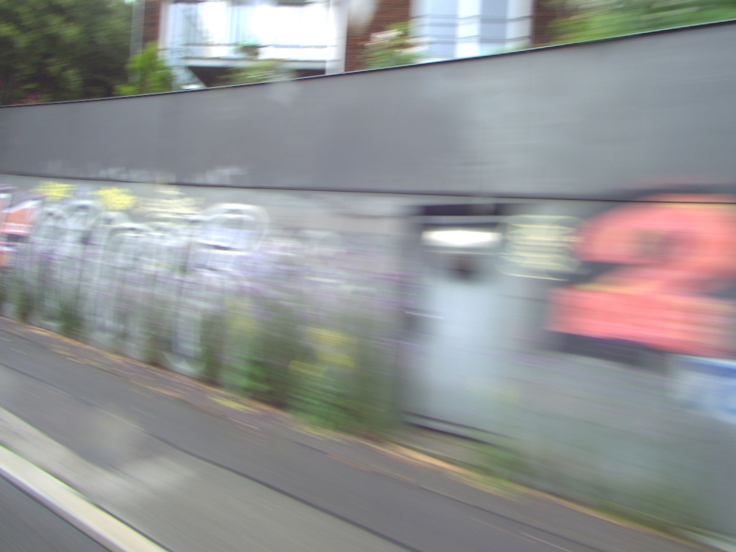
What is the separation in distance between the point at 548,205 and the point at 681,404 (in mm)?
1662

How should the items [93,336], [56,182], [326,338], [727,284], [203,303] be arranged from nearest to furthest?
[727,284], [326,338], [203,303], [93,336], [56,182]

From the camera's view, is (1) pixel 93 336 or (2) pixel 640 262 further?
(1) pixel 93 336

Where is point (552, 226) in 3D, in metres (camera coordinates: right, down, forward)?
(1.48, -0.39, 3.64)

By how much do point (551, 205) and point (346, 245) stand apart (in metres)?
1.96

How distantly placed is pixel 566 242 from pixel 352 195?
2115 millimetres

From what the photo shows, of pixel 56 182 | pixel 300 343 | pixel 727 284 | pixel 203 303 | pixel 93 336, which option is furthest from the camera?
pixel 56 182

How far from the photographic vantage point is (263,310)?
4.76 m

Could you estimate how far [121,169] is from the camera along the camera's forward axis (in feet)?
22.3

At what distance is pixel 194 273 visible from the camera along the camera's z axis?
223 inches

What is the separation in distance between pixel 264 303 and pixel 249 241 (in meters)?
0.78

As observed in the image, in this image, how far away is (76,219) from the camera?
23.6 ft

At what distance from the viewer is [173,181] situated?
6.13 metres

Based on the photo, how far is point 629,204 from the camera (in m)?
3.35

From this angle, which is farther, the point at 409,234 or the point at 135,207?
the point at 135,207

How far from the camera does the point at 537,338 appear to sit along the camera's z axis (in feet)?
11.5

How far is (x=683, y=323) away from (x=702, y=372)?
0.33m

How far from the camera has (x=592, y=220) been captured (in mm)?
3496

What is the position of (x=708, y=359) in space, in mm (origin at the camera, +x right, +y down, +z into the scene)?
(2145, 508, 2821)

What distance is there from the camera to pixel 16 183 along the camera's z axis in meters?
8.26

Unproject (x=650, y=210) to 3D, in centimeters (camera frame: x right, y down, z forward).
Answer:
(206, -46, 330)

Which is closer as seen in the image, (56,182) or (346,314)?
(346,314)

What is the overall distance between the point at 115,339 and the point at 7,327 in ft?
7.40
